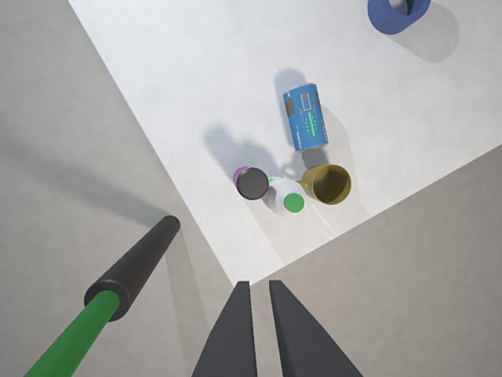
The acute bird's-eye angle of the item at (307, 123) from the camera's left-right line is 76 deg.
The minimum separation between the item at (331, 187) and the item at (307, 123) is 34 mm.
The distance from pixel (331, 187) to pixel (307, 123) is 158 mm.
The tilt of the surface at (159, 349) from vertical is 90 deg.
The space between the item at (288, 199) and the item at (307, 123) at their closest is 58 mm.
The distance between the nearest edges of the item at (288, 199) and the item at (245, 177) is 9 mm.
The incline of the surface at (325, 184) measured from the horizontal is 0 deg.
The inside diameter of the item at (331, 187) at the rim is 75 mm.
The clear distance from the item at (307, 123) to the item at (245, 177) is 87 mm.
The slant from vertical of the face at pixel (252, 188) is 90 deg.
